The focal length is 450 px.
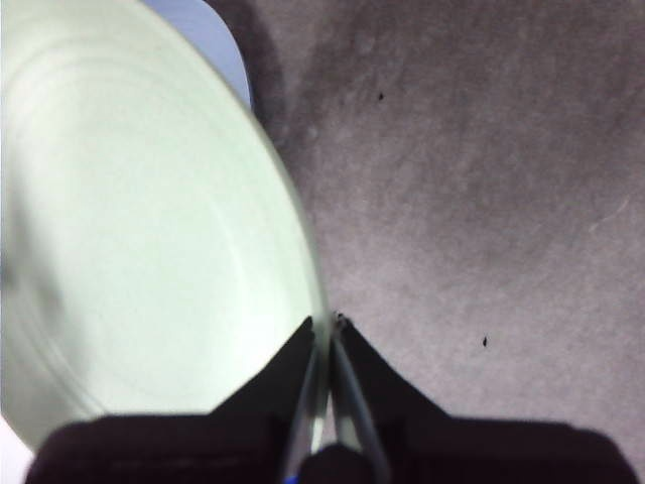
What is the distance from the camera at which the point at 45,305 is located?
0.624ft

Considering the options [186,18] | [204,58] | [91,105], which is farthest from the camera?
[186,18]

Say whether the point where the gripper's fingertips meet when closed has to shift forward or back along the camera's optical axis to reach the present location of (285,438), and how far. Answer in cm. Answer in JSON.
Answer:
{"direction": "back", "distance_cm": 5.2}

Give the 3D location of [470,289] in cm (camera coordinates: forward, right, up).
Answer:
(28.0, 8.6, -3.0)

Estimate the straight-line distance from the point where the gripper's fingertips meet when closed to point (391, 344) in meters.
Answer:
0.194

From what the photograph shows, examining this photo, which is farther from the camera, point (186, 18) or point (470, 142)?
point (186, 18)

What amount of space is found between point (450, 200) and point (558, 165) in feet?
0.200

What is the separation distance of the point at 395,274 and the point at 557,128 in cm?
12.8

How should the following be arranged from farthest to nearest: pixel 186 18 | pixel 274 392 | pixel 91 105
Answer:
pixel 186 18 → pixel 91 105 → pixel 274 392

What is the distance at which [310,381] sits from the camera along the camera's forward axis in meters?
0.100

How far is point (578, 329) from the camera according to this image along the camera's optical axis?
25.4 cm

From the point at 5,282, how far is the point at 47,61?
0.322 feet

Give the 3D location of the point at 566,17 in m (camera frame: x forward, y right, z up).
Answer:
(0.242, 0.125, 0.118)

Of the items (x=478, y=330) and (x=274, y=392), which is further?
(x=478, y=330)

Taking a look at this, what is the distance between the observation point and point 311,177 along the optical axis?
32.5 cm

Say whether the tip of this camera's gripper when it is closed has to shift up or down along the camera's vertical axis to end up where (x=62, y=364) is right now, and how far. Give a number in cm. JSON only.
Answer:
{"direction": "down", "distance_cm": 2.3}

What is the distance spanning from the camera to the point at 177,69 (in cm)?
13.0

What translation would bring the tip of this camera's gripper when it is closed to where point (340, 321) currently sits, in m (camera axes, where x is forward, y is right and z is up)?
(0.005, 0.002, 0.007)

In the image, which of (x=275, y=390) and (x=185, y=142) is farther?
(x=185, y=142)

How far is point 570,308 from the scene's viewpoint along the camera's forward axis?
0.255m

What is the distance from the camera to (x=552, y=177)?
9.95 inches

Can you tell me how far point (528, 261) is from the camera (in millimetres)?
263

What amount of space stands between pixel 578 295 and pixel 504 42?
14.7 centimetres

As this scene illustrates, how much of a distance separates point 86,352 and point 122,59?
12.0 cm

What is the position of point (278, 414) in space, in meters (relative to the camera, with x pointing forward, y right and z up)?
(0.079, -0.009, -0.030)

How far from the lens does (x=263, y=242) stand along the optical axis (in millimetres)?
145

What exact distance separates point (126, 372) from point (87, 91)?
4.26 inches
